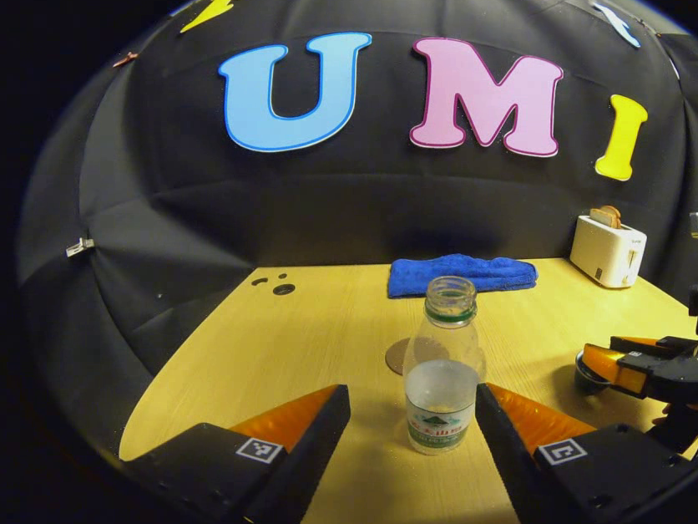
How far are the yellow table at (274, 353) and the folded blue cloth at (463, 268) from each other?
0.456 m
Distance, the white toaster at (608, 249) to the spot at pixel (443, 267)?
0.441 m
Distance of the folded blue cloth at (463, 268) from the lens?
0.586 m
